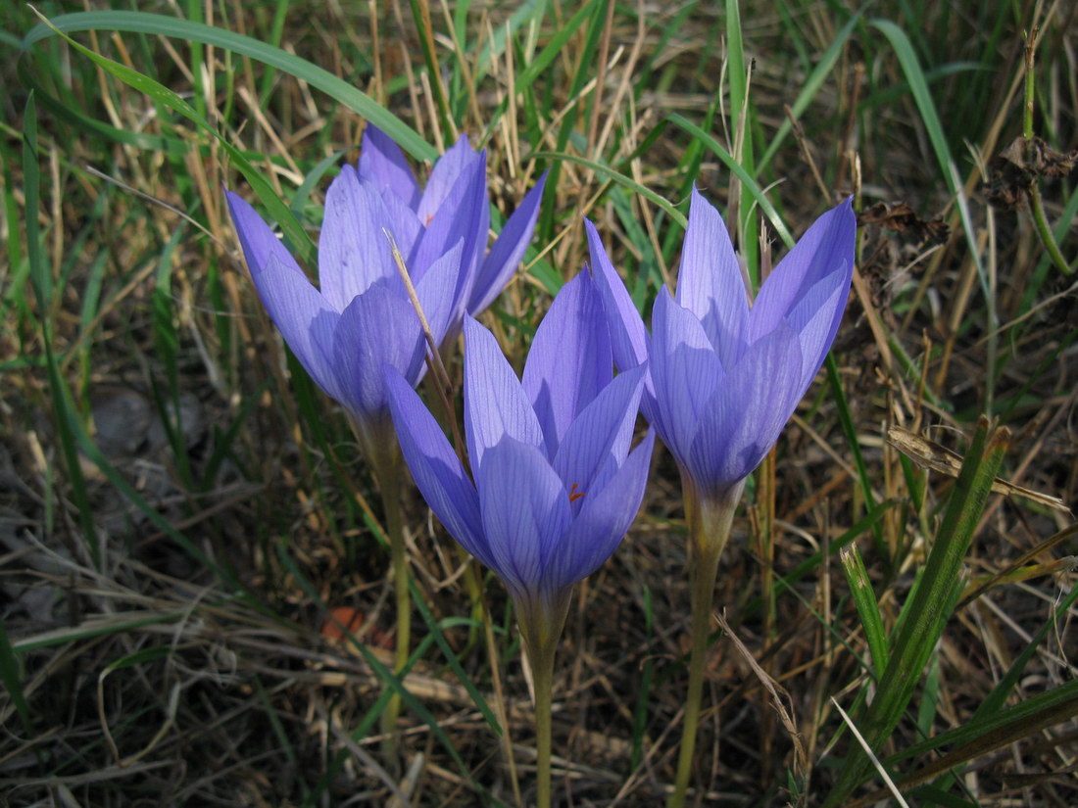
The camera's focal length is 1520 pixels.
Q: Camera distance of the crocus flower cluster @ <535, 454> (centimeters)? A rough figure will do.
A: It's roughly 22 centimeters from the lens.
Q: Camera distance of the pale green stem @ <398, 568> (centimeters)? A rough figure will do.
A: It's roughly 30 centimeters from the lens.
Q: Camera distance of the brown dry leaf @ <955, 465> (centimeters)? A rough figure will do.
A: It's roughly 26 centimeters from the lens.
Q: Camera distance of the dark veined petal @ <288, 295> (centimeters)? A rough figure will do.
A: It's roughly 25 centimeters from the lens.
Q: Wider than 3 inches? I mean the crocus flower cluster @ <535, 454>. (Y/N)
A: N
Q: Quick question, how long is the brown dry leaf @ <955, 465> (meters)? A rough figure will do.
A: I'd put the brown dry leaf @ <955, 465> at 0.03 meters.
